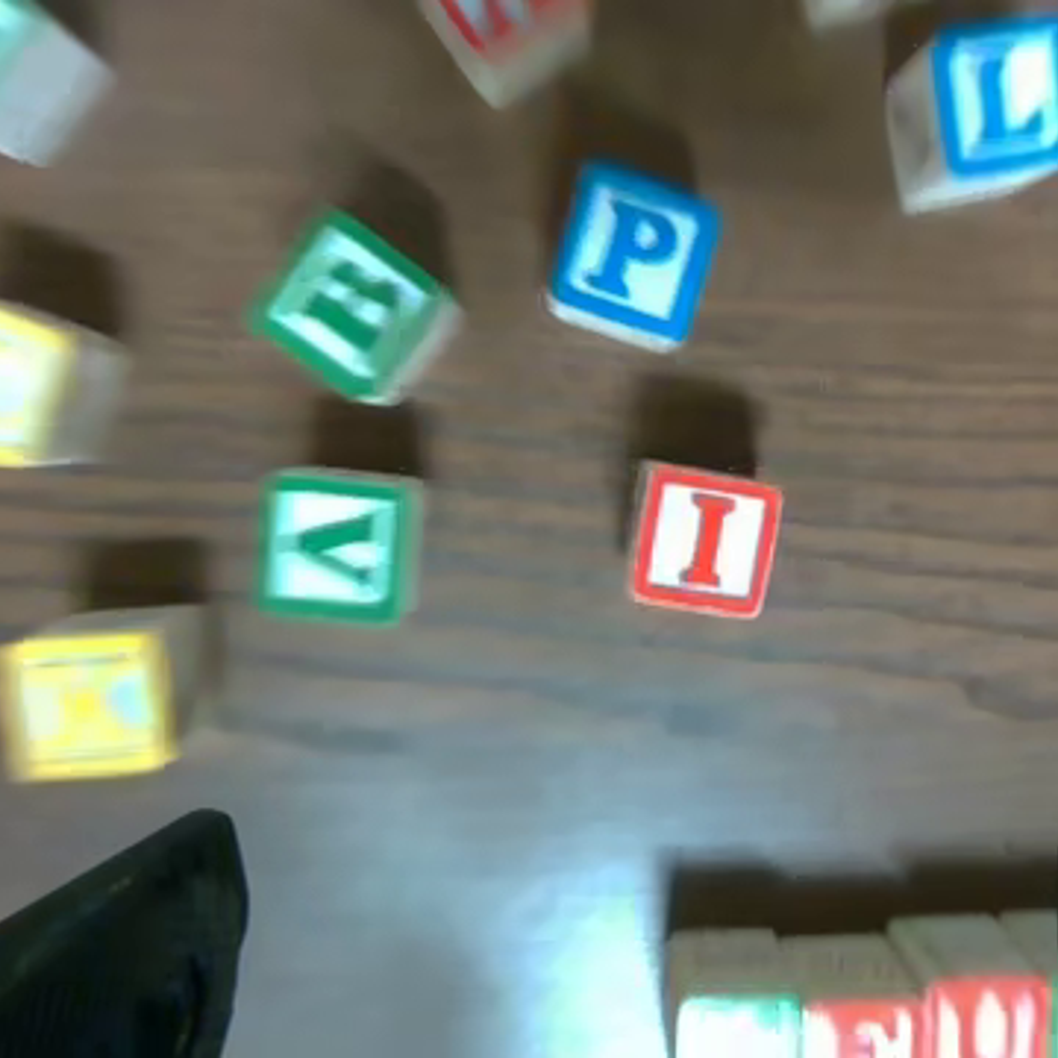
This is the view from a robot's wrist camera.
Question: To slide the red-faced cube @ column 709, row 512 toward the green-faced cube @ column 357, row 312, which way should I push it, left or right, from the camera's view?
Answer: left

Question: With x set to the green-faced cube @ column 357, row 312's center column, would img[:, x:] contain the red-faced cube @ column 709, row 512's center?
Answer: yes

